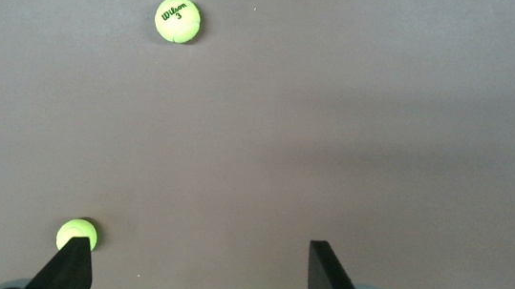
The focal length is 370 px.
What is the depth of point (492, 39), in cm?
59.6
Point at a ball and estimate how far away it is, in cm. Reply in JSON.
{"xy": [177, 16], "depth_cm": 54.8}
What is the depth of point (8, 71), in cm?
62.9
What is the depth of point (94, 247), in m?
0.67
